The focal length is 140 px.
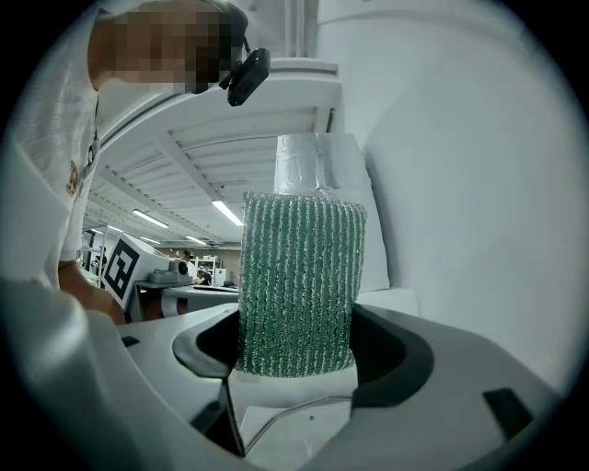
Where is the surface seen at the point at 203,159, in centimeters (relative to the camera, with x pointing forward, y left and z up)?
(165.0, 133.3, 110.0)

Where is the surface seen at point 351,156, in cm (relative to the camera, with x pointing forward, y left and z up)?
(51.5, -23.1, 33.0)

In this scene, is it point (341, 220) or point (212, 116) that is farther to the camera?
point (212, 116)

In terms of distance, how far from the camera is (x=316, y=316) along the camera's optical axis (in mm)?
86

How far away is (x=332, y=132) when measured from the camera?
3.735 feet

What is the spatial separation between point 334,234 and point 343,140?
65.9cm

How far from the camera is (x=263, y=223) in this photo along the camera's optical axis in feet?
0.314

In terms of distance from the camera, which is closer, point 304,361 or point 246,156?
point 304,361

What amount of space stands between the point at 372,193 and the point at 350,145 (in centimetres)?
26.5

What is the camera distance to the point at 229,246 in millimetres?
4658

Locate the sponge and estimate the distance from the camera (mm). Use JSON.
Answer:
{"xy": [299, 285], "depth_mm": 89}

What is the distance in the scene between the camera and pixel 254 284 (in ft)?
0.286

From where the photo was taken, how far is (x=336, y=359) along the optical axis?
0.281 feet

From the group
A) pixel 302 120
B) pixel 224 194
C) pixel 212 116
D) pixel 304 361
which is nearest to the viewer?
pixel 304 361

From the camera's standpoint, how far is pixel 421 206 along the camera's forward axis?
0.291 m

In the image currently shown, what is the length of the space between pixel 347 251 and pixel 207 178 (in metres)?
2.650

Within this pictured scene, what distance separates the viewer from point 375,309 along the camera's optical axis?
0.272 ft

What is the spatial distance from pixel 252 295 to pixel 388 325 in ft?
0.279
